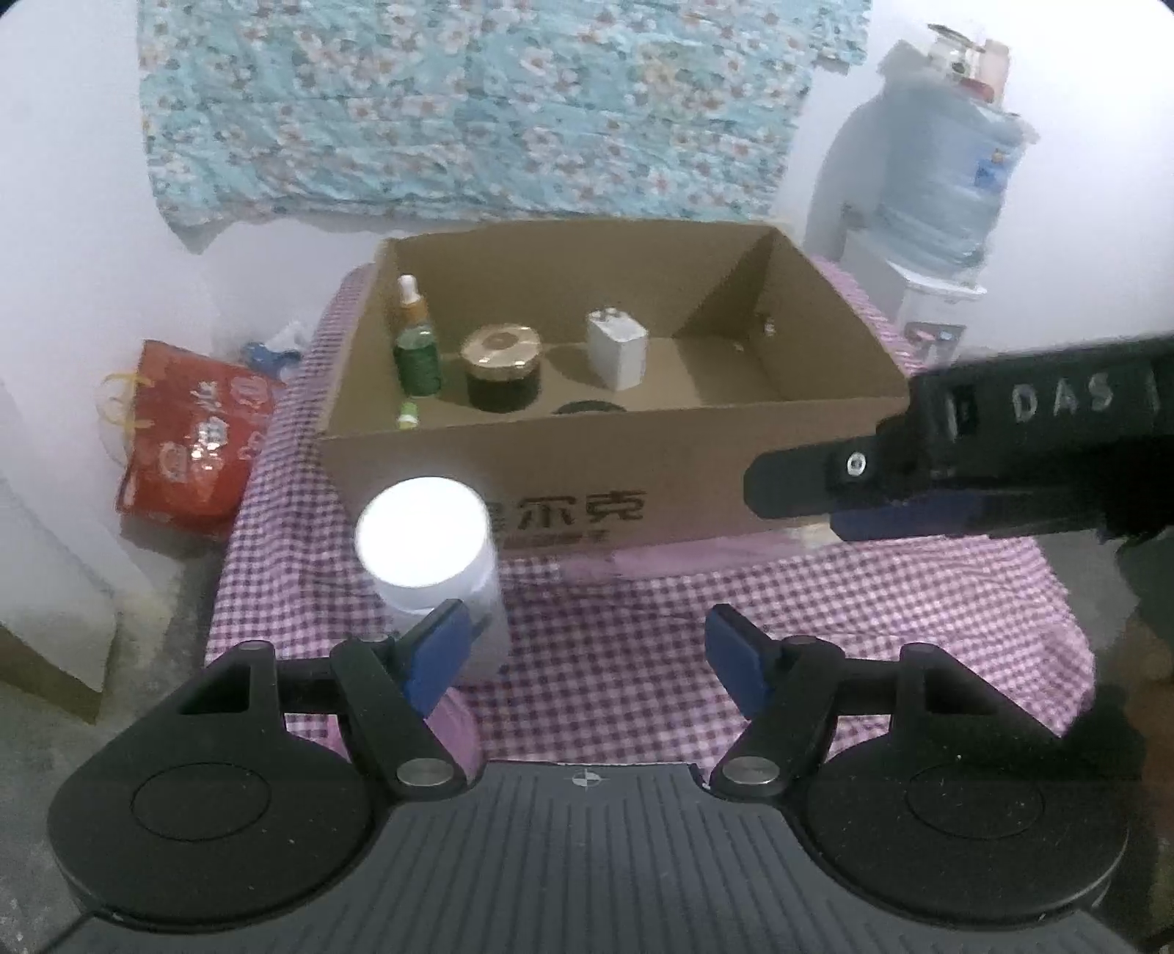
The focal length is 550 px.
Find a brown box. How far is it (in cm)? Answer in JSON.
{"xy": [760, 359], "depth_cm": 43.5}
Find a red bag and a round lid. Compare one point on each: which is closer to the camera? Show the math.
Red bag: pixel (202, 412), depth ≈ 65.1 cm
Round lid: pixel (499, 352), depth ≈ 36.0 cm
Depths: 36.0 < 65.1
Closer to the camera: round lid
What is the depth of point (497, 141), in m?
0.810
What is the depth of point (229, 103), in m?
0.634
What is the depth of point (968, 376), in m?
0.086
